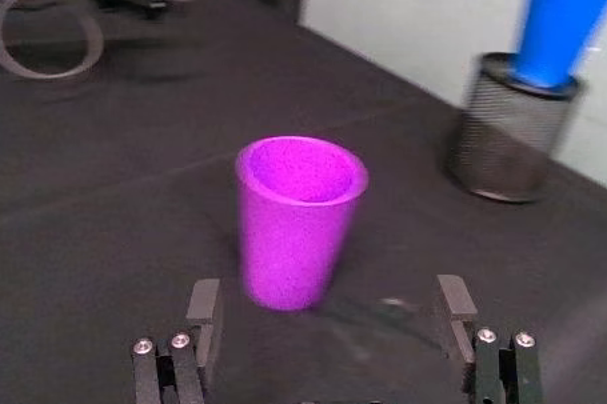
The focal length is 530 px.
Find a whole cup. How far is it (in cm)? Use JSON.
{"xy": [298, 219], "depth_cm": 25.0}
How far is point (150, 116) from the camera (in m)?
0.46
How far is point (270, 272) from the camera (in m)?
0.28
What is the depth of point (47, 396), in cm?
23.4
